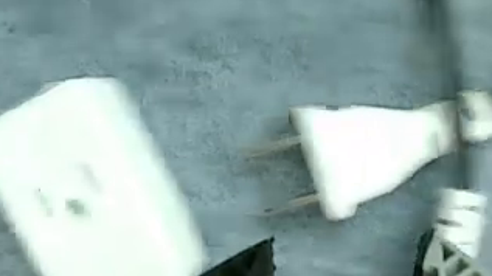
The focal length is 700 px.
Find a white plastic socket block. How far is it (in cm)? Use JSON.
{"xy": [86, 202], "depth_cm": 13.3}
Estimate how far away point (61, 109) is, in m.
0.134
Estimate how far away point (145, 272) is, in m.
0.135
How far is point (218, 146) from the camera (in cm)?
14.4
